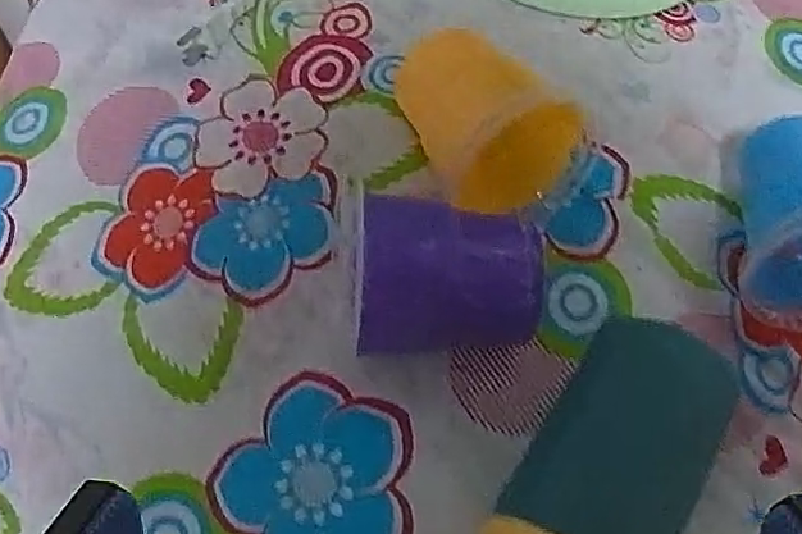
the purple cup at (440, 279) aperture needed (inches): 2.9
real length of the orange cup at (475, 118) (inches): 3.6
